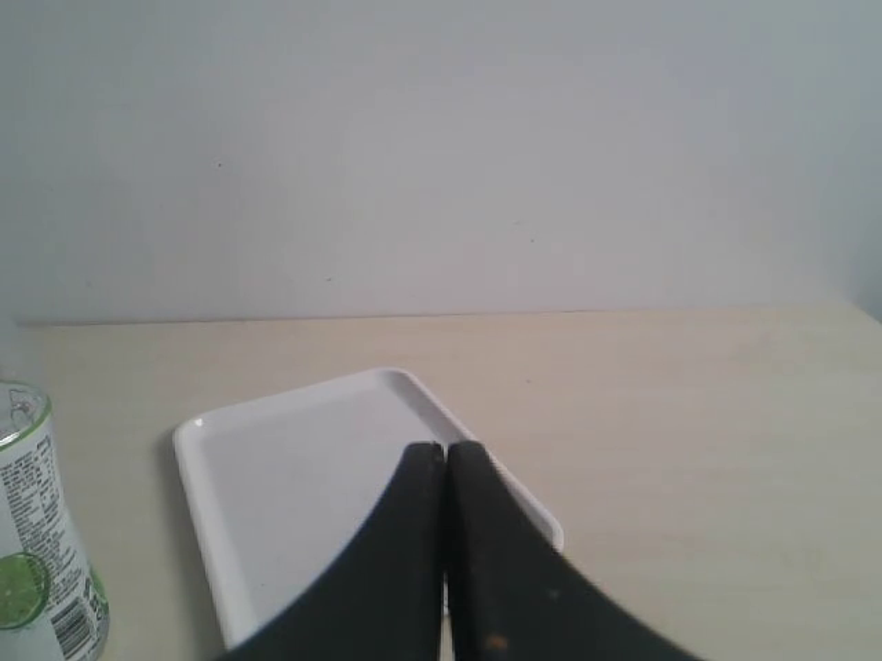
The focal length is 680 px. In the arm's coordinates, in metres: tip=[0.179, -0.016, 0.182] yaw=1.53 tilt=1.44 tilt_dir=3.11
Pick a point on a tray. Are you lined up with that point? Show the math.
Tray: pixel (296, 503)
Spot straight below the gripper: below the image
Offset right in the image ≈ -0.098 m
Offset up in the image ≈ 0.240 m
Image right, in the arm's axes = (cos(yaw), sin(yaw)) = (cos(1.53), sin(1.53)) = (0.041, 0.999)
Image up, in the arm's axes = (-sin(yaw), cos(yaw)) = (-0.999, 0.041)
Move = offset right * image right + offset up * image up = -0.098 * (0.041, 0.999) + 0.240 * (-0.999, 0.041) = (-0.244, -0.088) m
New position = tip + move = (0.179, -0.016) + (-0.244, -0.088) = (-0.065, -0.104) m
Distance to move = sqrt((-0.244)^2 + (-0.088)^2) = 0.259 m
Lined up (within 0.02 m)? 0.259 >= 0.02, so no
